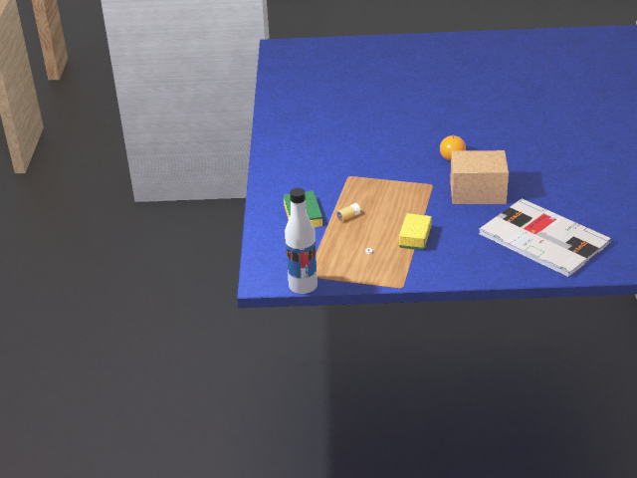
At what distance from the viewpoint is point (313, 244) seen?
2152 millimetres

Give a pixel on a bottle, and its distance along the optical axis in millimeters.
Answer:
(301,246), 2137 millimeters

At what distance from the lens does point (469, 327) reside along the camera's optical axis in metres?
3.213

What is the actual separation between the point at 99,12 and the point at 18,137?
1.444m

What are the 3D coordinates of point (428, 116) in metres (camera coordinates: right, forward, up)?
(0.286, 2.784, 0.319)

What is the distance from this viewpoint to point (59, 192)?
3903 mm

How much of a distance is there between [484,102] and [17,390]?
1.542 m

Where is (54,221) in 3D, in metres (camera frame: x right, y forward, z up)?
(-0.926, 3.754, 0.061)

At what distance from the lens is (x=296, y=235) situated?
6.973 ft

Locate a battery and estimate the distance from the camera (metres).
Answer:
(348, 212), 2.401 metres

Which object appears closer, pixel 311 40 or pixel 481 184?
pixel 481 184

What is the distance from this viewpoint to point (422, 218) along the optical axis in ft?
7.709

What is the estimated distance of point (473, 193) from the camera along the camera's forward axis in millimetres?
2431

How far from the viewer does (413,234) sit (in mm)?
2303

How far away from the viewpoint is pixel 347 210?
2.402 meters

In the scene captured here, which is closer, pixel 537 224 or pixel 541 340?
pixel 537 224

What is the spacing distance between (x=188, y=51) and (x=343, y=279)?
150.0 cm

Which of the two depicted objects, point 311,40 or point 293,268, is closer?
point 293,268

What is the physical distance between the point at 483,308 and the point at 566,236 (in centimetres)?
99.4
